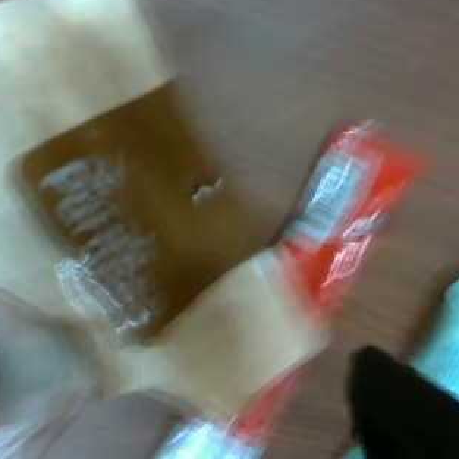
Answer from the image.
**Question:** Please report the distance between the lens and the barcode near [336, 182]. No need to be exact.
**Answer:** 0.18 metres

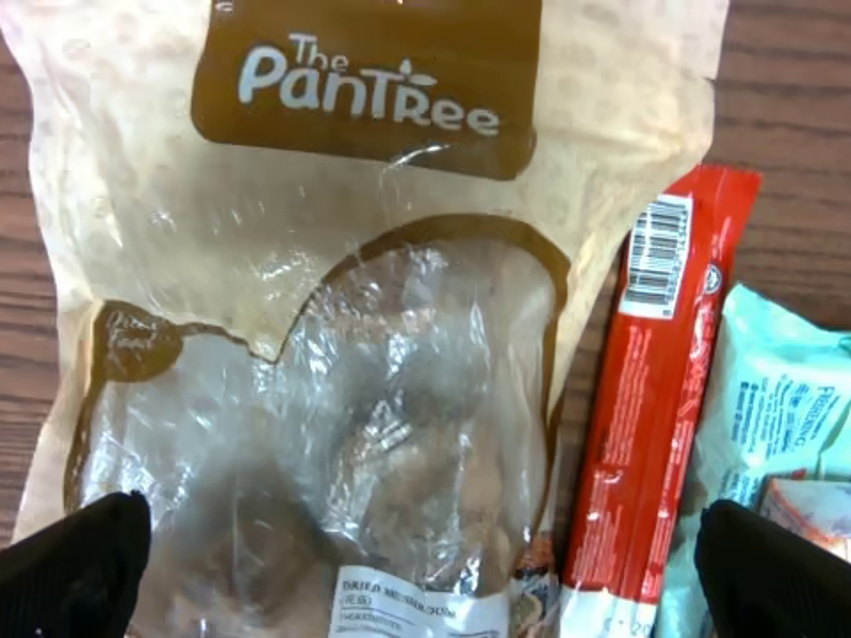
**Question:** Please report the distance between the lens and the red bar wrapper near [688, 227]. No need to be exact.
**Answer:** 0.15 metres

